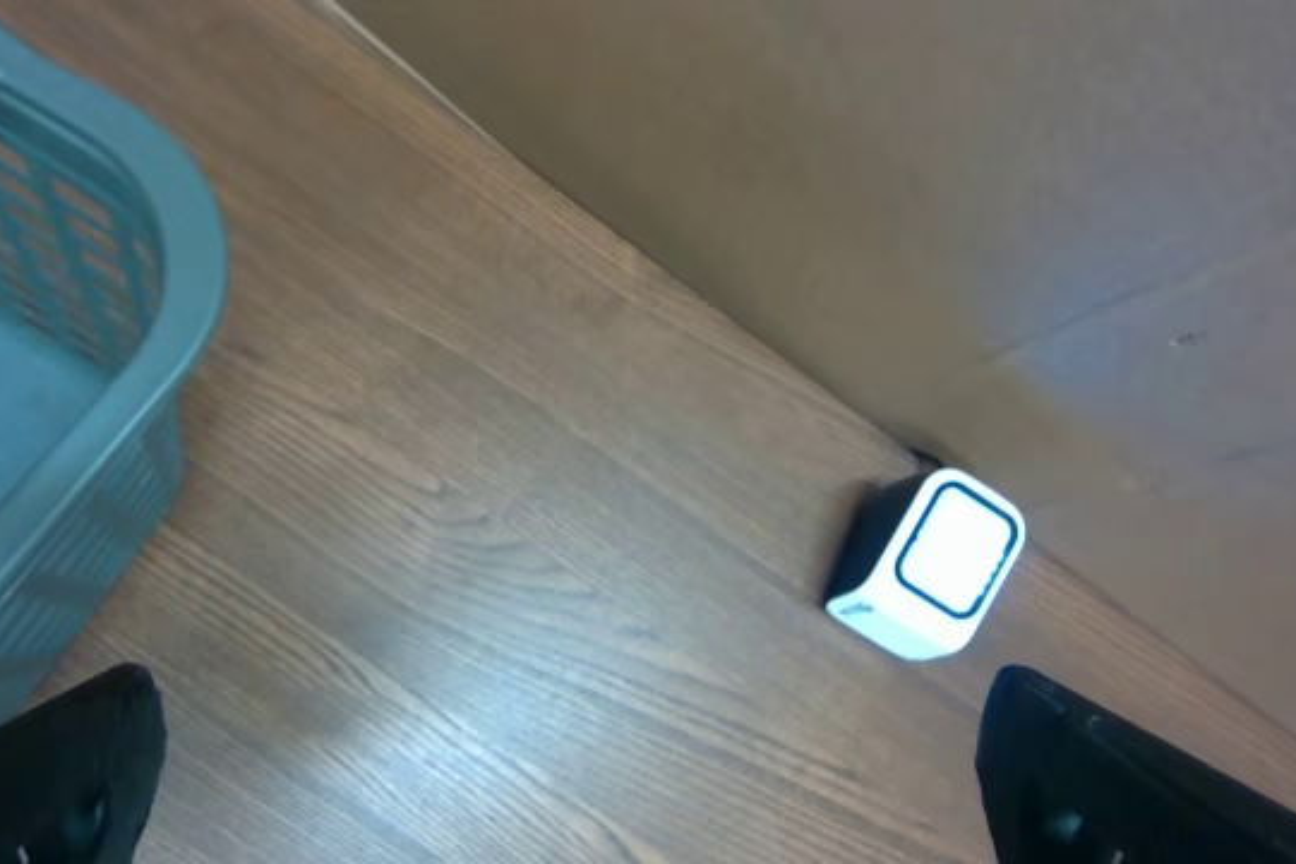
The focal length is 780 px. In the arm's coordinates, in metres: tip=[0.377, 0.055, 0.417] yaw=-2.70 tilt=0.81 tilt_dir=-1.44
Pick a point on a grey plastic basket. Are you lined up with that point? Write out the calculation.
Grey plastic basket: pixel (3, 205)
Spot straight below the gripper: (338, 682)
Gap right in the picture ~ -0.167 m
Gap up in the picture ~ 0.190 m
Picture right, in the arm's axes = (cos(yaw), sin(yaw)) = (cos(-2.70), sin(-2.70)) = (-0.904, -0.427)
Picture up, in the arm's axes = (-sin(yaw), cos(yaw)) = (0.427, -0.904)
Move = gap right * picture right + gap up * picture up = -0.167 * (-0.904, -0.427) + 0.190 * (0.427, -0.904) = (0.232, -0.100) m
New position = tip + move = (0.377, 0.055) + (0.232, -0.100) = (0.609, -0.045) m
Length of the move = sqrt(0.232**2 + (-0.100)**2) = 0.253 m
Lined up (within 0.02 m)? 0.253 >= 0.02, so no
